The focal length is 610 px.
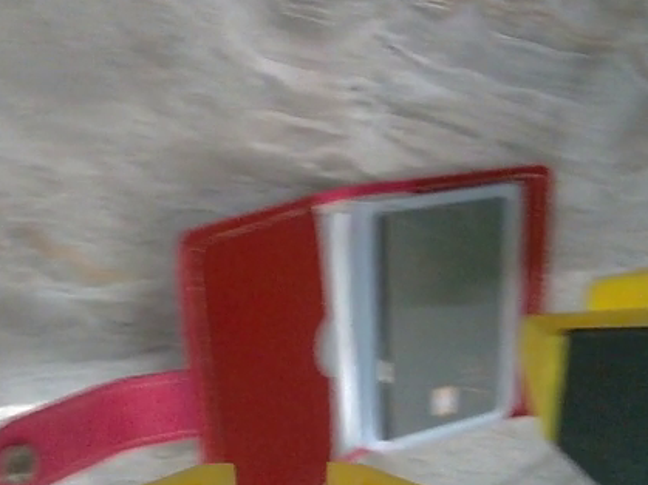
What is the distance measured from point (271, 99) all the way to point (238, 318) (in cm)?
7.2

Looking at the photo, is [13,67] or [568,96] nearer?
[13,67]

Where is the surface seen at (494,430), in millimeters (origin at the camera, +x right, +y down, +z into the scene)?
(73, 81, 263)

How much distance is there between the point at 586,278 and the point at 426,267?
0.090m

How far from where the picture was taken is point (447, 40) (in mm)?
217

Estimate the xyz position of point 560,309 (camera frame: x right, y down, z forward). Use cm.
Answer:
(9.9, 2.9, 26.4)

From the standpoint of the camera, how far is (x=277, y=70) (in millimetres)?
194

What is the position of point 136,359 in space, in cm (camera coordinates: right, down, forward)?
(-6.2, 3.8, 19.4)

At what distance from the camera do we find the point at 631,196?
0.266 metres

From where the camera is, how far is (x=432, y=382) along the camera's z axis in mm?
229

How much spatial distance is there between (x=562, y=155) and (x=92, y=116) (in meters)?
0.176

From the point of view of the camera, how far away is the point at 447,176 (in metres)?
0.228

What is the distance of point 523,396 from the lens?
0.255 m

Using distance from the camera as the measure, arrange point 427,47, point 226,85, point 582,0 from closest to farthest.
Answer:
point 226,85 < point 427,47 < point 582,0

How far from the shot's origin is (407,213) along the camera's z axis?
0.687 ft

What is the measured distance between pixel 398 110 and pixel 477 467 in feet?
0.514

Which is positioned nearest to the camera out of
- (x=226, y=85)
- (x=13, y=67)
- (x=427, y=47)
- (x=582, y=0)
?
(x=13, y=67)

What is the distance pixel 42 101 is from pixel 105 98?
0.018m

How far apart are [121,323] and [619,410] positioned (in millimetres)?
145

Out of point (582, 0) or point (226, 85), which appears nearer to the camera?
point (226, 85)

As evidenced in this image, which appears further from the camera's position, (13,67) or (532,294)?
(532,294)

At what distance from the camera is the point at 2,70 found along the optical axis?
16.2 centimetres

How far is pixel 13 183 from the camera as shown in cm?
16.9
